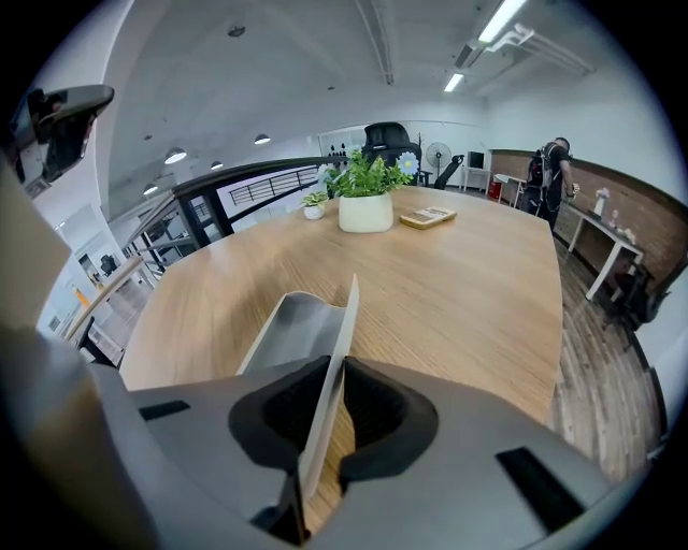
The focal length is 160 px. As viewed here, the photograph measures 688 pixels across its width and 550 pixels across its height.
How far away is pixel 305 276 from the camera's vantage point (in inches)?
10.06

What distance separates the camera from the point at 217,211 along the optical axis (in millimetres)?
626

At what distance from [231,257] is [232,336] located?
0.908 feet

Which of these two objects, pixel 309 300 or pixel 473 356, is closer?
pixel 473 356

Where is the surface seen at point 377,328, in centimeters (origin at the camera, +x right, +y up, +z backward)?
(3.9, -5.2, -16.3)

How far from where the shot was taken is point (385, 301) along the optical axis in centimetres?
19.0

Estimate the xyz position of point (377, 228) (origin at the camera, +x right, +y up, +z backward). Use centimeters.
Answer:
(8.2, 10.9, -33.9)

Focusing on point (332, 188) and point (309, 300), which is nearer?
point (309, 300)

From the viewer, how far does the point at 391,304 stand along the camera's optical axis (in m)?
0.184

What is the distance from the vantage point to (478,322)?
0.460 feet

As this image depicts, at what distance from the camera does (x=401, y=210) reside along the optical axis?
18.01 inches

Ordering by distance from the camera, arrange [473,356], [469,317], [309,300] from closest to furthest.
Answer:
[473,356] → [469,317] → [309,300]

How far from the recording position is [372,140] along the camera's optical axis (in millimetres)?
903

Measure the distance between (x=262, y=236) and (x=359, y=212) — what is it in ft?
0.970

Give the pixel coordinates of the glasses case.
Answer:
[282,327]

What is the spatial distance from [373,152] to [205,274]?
3.979 feet

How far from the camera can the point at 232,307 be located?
0.726 ft

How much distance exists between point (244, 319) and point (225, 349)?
48 millimetres
